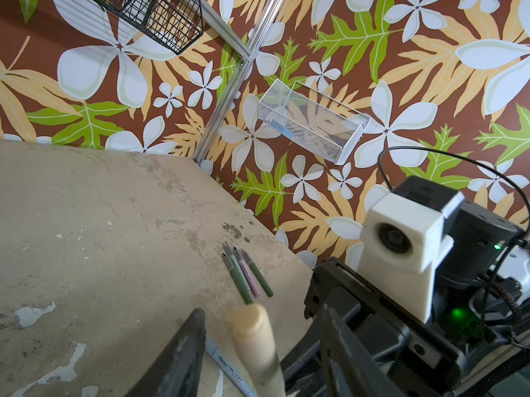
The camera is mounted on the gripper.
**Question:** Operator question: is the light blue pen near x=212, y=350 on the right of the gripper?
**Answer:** no

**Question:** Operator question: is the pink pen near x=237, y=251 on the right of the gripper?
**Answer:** no

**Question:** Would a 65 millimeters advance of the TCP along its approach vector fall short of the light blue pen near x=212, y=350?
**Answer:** yes

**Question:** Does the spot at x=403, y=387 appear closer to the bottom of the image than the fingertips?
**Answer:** Yes.

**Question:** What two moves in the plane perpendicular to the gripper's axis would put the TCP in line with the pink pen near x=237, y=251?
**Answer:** Move 0.055 meters left and 0.248 meters down.

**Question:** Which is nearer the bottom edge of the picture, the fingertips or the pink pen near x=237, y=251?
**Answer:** The fingertips are closer to the bottom edge than the pink pen near x=237, y=251.

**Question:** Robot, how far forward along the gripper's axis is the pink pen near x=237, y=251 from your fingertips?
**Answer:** Close to 0.343 meters.

